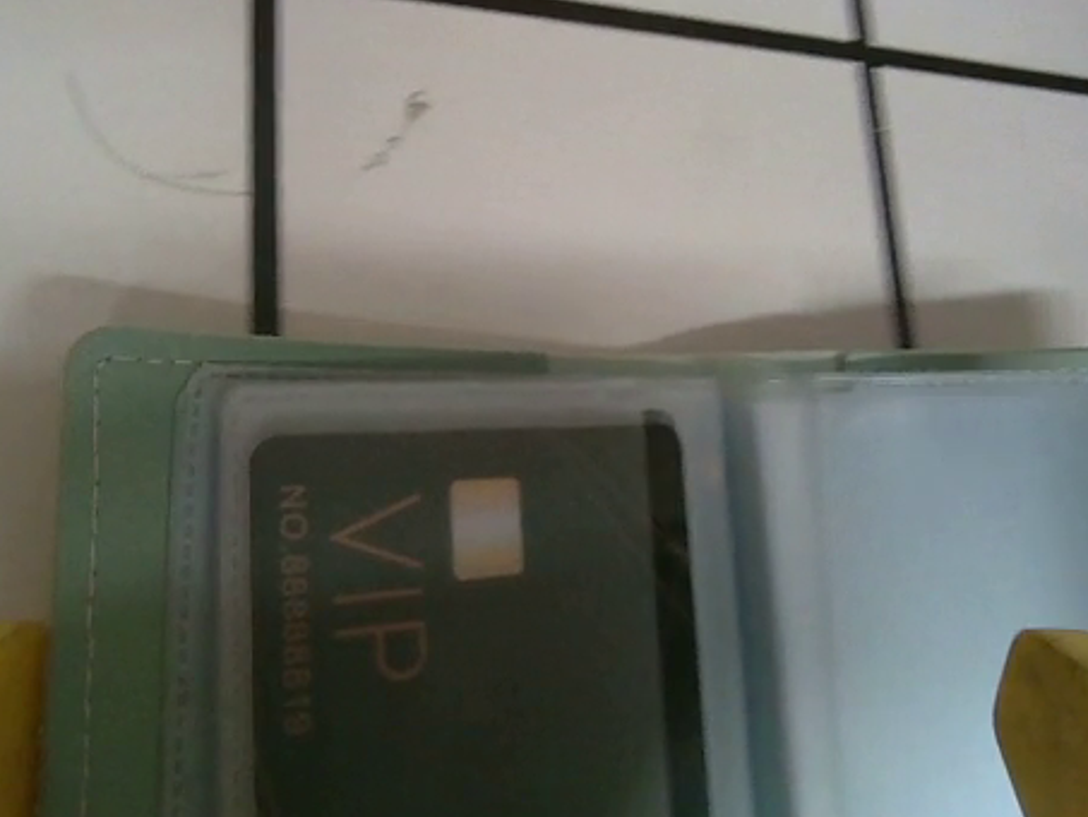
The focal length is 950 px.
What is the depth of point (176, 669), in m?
0.088
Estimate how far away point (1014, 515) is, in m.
0.119
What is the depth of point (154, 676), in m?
0.088
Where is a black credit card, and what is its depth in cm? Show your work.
Position in the image: (481, 705)
Edge pixels: (252, 673), (696, 659)
Size in pixels = sqrt((696 - 252)^2 + (673 - 659)^2) = 444 px
Actual size: about 4.6 cm
Depth = focal length * actual size / size in pixels = 950 * 4.6 / 444 = 9.8 cm
